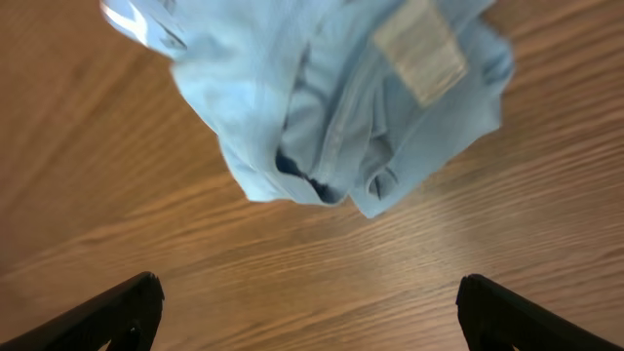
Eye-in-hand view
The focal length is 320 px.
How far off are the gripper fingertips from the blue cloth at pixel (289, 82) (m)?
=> 0.142 m
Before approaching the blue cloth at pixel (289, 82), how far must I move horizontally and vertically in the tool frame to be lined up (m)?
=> Left 0.014 m / up 0.041 m
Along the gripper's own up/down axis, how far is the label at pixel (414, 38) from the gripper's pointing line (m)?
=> Up 0.067 m
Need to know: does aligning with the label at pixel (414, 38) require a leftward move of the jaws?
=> No
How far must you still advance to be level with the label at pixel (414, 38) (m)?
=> 0.122 m
